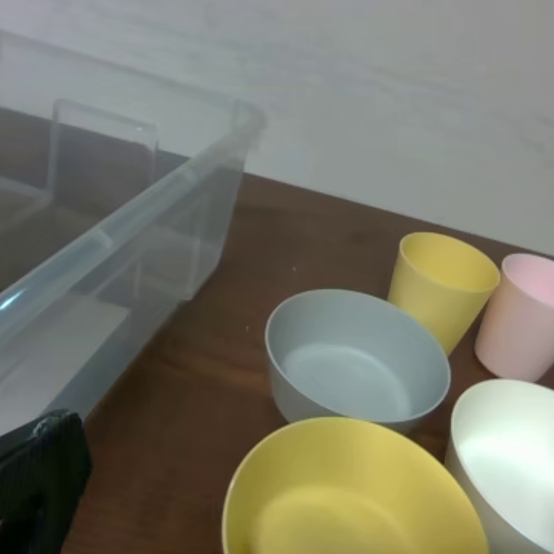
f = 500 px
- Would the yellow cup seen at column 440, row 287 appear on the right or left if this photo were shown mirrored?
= left
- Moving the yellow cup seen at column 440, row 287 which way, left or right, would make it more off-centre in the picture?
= right
